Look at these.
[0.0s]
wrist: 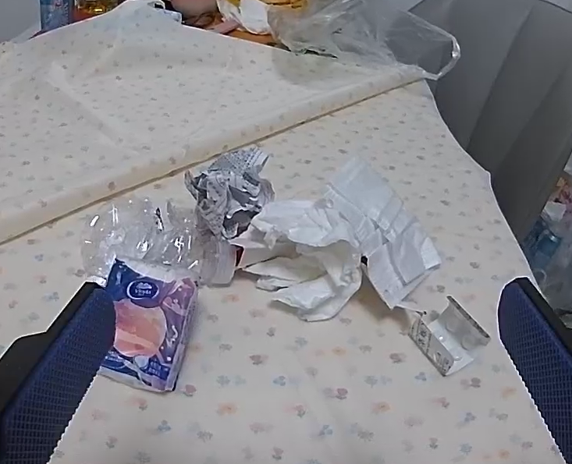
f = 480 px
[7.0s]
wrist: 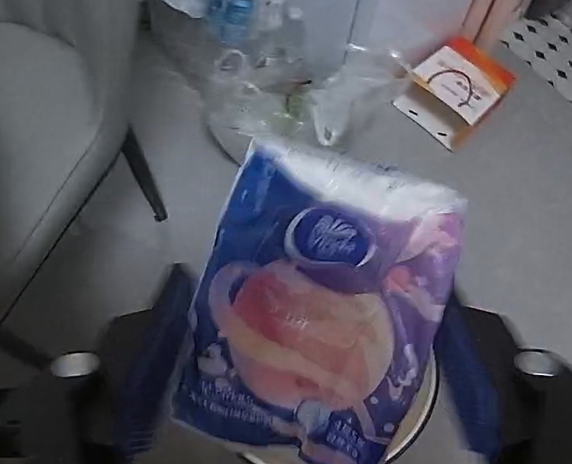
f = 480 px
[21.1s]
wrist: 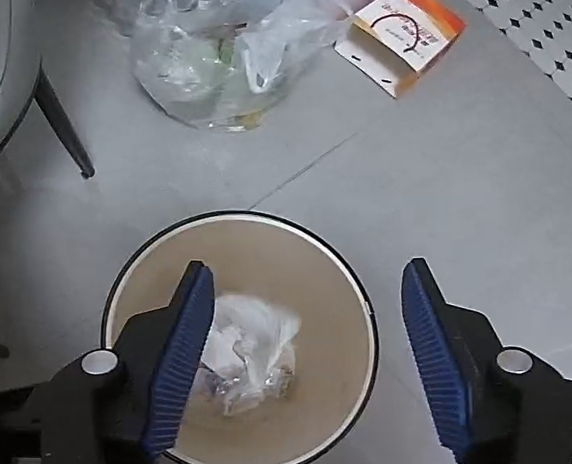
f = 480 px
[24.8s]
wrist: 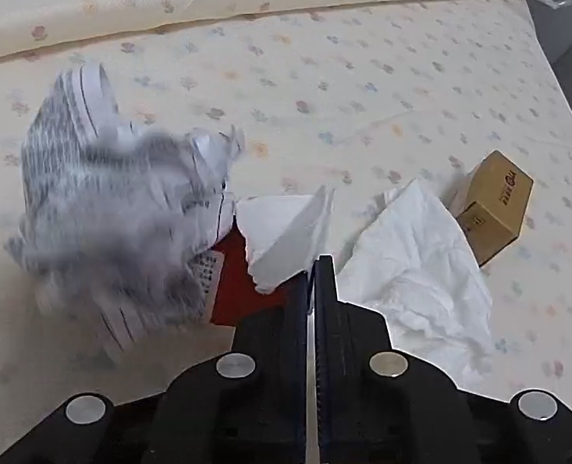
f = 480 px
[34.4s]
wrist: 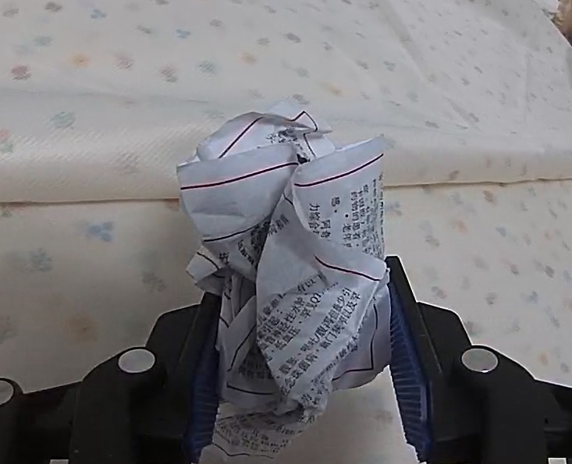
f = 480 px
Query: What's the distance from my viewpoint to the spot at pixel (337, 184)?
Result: The spot at pixel (337, 184) sits 91 mm from the camera.
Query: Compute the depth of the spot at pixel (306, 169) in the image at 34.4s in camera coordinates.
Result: The camera depth at the spot at pixel (306, 169) in the image at 34.4s is 88 mm.
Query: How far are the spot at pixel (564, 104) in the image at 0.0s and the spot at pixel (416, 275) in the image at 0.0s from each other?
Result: The vector from the spot at pixel (564, 104) in the image at 0.0s to the spot at pixel (416, 275) in the image at 0.0s has a length of 553 mm.
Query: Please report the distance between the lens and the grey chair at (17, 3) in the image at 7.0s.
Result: The z-distance from the camera to the grey chair at (17, 3) in the image at 7.0s is 570 mm.
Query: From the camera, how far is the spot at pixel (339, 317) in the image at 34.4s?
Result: From the look of it, the spot at pixel (339, 317) in the image at 34.4s is 93 mm from the camera.
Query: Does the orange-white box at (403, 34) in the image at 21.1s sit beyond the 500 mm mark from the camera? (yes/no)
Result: yes
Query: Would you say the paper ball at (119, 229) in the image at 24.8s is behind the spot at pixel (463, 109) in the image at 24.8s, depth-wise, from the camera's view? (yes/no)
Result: no
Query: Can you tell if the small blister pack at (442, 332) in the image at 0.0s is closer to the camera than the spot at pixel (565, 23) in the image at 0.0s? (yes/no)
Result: yes
